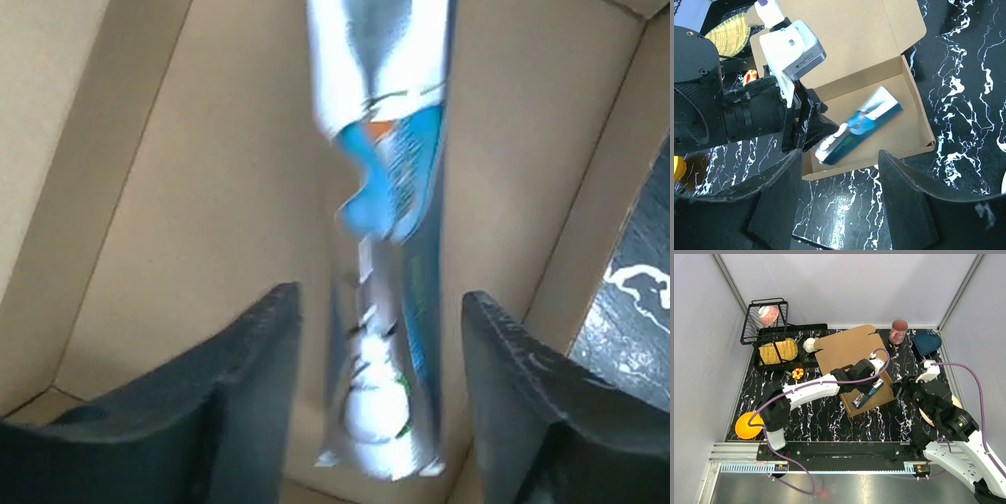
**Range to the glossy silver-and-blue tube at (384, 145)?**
Looks like 197 mm.

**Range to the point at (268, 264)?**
Looks like 272 mm.

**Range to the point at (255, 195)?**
Looks like 268 mm.

